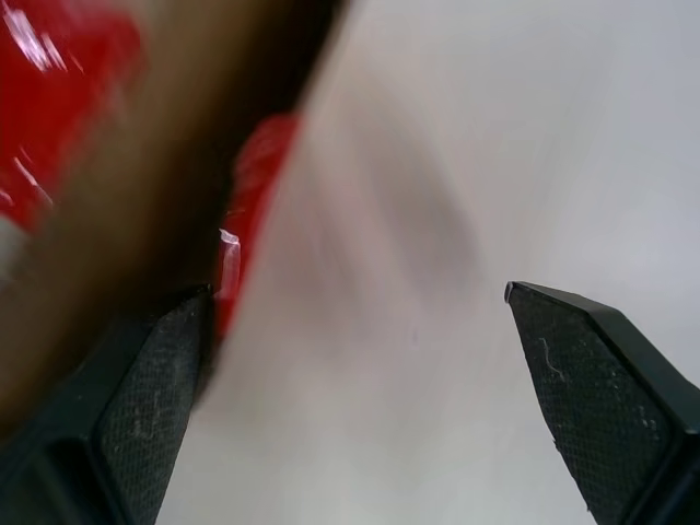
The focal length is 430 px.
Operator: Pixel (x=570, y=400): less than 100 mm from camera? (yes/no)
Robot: yes
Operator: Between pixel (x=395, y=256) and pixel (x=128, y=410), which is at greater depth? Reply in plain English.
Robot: I'd go with pixel (x=395, y=256).
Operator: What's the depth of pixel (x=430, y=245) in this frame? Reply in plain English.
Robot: Looks like 130 mm.
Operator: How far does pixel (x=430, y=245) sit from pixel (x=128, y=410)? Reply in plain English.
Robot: ~93 mm
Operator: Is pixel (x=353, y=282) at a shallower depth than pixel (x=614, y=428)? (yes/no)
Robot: no
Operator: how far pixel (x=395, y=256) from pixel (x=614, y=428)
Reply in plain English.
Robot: Around 75 mm, point to point.
